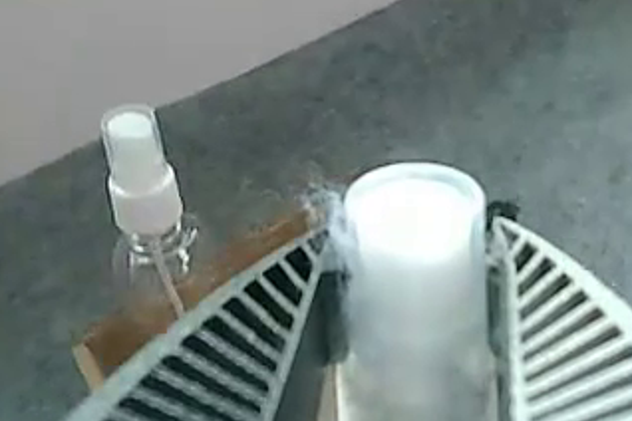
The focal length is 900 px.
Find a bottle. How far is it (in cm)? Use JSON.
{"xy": [158, 229], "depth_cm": 30.2}
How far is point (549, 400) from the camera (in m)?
0.095
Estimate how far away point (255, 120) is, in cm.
50.2
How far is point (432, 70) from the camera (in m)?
0.520
